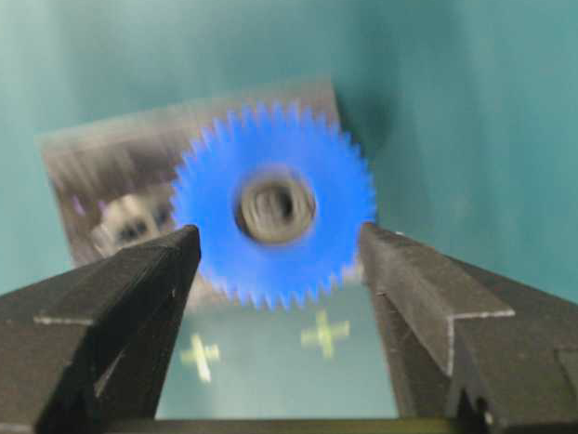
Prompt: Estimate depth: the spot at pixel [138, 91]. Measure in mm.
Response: around 314 millimeters

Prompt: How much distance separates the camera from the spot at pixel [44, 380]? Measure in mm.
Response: around 79 millimeters

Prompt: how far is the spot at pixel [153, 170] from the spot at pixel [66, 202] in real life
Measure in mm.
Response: around 48 millimeters

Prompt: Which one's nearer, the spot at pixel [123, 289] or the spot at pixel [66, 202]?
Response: the spot at pixel [123, 289]

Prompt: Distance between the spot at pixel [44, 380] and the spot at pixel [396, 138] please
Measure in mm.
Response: around 255 millimeters

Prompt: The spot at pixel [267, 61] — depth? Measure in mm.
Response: around 308 millimeters

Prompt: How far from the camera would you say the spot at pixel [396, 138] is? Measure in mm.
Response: around 310 millimeters

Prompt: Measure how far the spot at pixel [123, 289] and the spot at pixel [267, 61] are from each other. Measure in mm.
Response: around 222 millimeters

